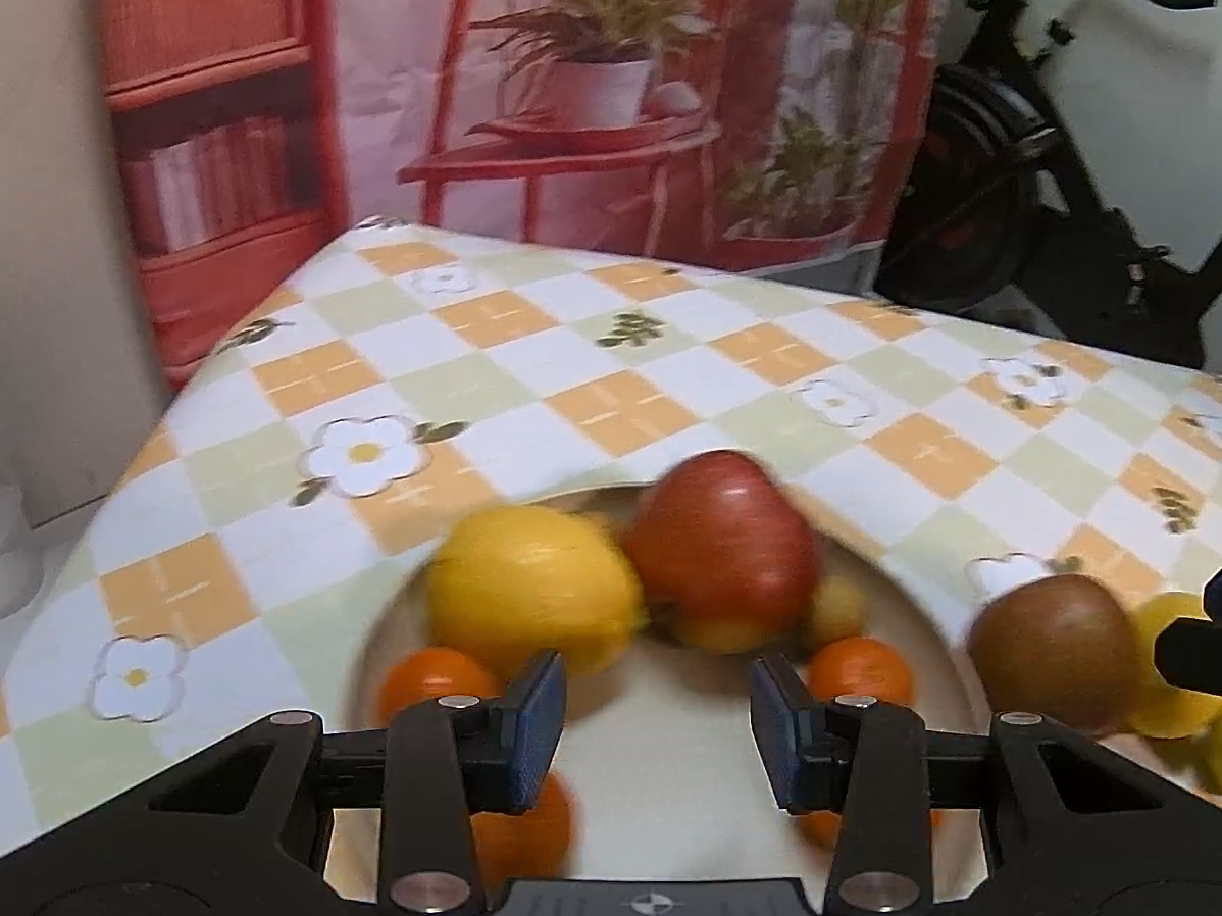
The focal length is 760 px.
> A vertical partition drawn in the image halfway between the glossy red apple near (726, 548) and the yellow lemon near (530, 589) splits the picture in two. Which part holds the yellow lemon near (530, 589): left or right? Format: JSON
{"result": "left"}
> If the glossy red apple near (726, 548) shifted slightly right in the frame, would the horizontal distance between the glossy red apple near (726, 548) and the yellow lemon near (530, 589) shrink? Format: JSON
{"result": "no"}
